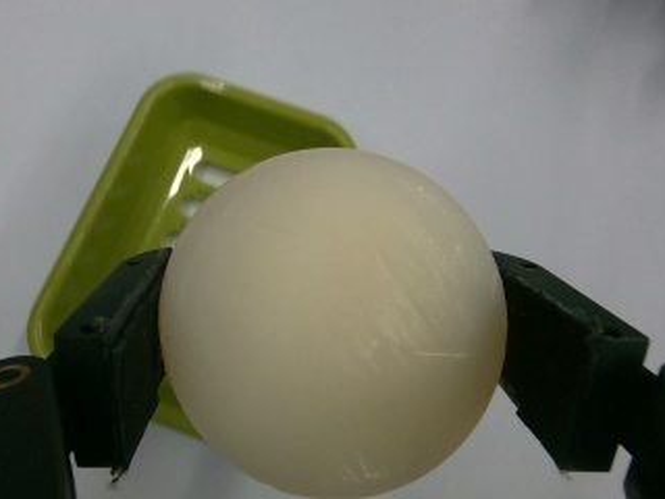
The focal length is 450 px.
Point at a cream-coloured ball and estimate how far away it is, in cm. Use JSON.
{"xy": [331, 306], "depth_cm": 7.4}
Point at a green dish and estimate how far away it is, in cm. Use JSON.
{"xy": [206, 127], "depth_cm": 20.6}
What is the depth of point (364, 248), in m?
0.08
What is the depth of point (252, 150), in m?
0.21
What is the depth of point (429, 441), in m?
0.07
